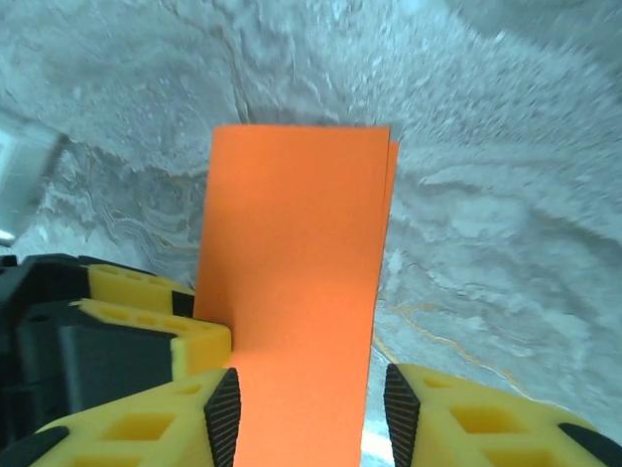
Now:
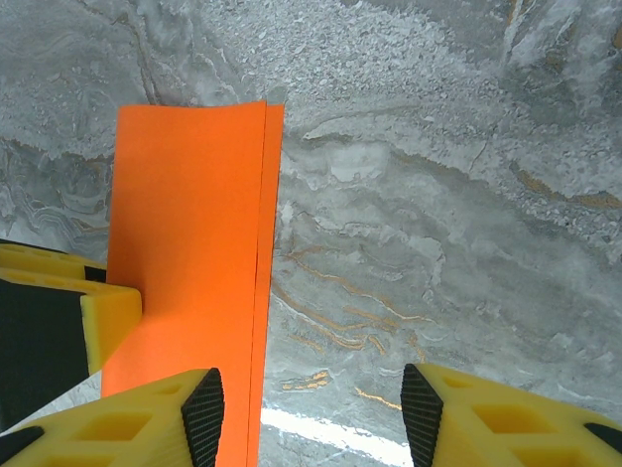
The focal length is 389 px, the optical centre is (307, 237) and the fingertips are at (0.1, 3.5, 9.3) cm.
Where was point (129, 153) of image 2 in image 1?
[224, 175]
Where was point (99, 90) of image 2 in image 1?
[187, 105]
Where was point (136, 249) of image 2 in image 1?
[227, 283]
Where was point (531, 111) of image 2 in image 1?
out of view
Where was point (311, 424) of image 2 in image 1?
out of view
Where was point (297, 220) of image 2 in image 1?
[406, 271]
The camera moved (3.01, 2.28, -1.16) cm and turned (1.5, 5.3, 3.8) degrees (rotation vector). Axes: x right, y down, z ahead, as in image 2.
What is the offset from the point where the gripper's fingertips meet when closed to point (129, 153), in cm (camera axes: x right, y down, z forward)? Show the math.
In image 1: (224, 175)
Lens distortion: small
Corrected for the turn = (224, 175) rotated by (-1.5, -5.3, -3.8) degrees = (182, 191)
Parallax in x = 182 - 129 = 53 px
Pixels from centre = 182 - 307 = -125 px
Depth = (focal length * move right - pixels from centre * move ahead) / parallax = (389 * 3.01 - (-125) * (-1.16)) / 53 = (1170.89 - 145) / 53 = 1025.89 / 53 = 19.4 cm
Right of the camera = (x - centre x) * depth / focal length = (129 - 307) * 19.4 / 389 = -8.9 cm
Down from the camera = (y - centre y) * depth / focal length = (153 - 237) * 19.4 / 389 = -4.2 cm
Offset = (right, down, depth) - fingertips = (-8.9, -4.2, 19.4) - (0.1, 3.5, 9.3) = (-9.0, -7.7, 10.1) cm
Between the fingers? no
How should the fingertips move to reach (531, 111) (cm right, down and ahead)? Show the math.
In image 1: out of view, so can't triangulate
Depth by eye ~ 12.7 cm
Right of the camera = (x - centre x) * depth / focal length = (531 - 307) * 12.7 / 389 = 7.3 cm
Down from the camera = (y - centre y) * depth / focal length = (111 - 237) * 12.7 / 389 = -4.1 cm
Offset = (right, down, depth) - fingertips = (7.3, -4.1, 12.7) - (0.1, 3.5, 9.3) = (7.2, -7.6, 3.4) cm
Between the fingers? no
